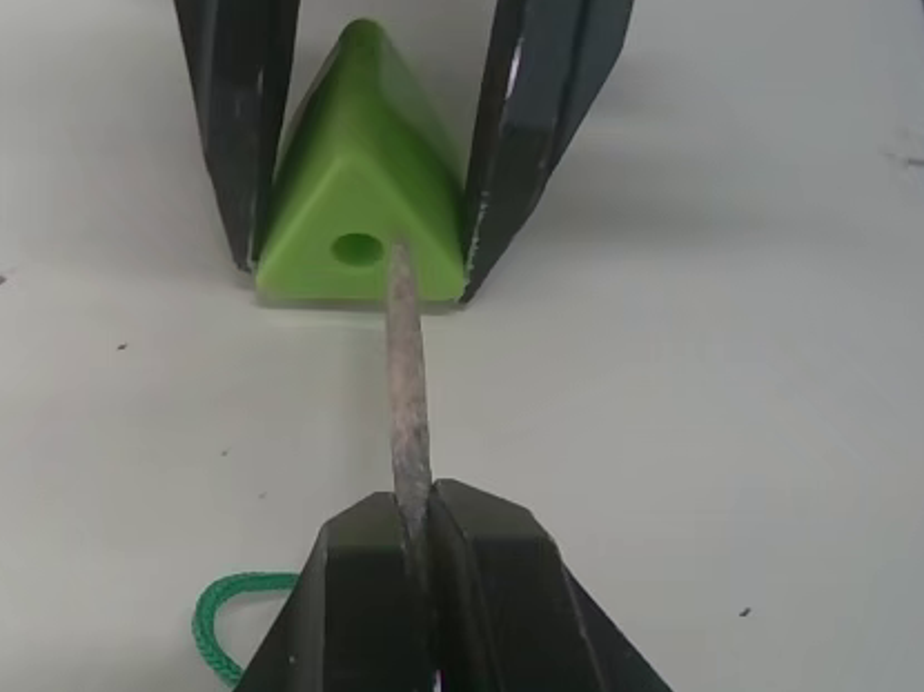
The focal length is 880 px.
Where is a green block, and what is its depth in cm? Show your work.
Pixel: (370, 181)
Endpoints: (360, 300), (364, 22)
Size in pixels = √((364 − 360)² + (300 − 22)²) = 278 px
Physical size ≈ 4.0 cm
Depth = focal length × physical size / size in pixels = 880 × 4.0 / 278 = 12.7 cm
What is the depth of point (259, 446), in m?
0.122
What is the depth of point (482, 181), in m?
0.119
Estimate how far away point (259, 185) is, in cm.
12.0
